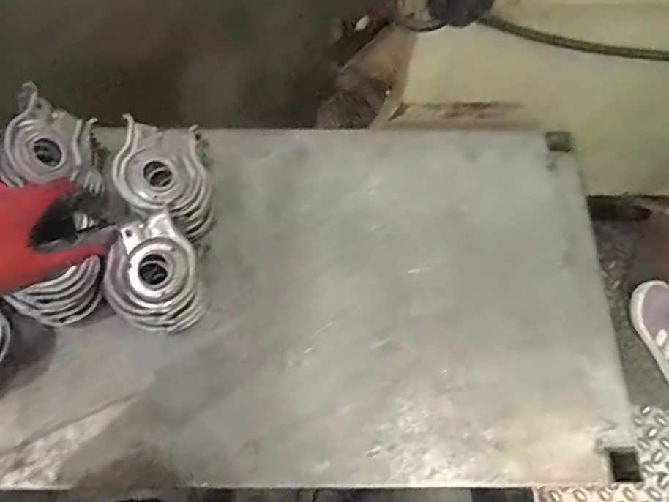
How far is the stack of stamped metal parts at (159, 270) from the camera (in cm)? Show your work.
Edges: (163, 209), (162, 331)
Physical size ~ 15.7 cm
Size in pixels = sqrt((163 - 162)**2 + (331 - 209)**2) = 122 px
Focal length ~ 500 px
Distance = focal length * physical size / size in pixels = 500 * 15.7 / 122 = 64.3 cm
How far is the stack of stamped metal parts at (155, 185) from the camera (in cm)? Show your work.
Edges: (192, 125), (192, 241)
Physical size ~ 15.8 cm
Size in pixels = 241 - 125 = 116 px
Distance = focal length * physical size / size in pixels = 500 * 15.8 / 116 = 68.1 cm
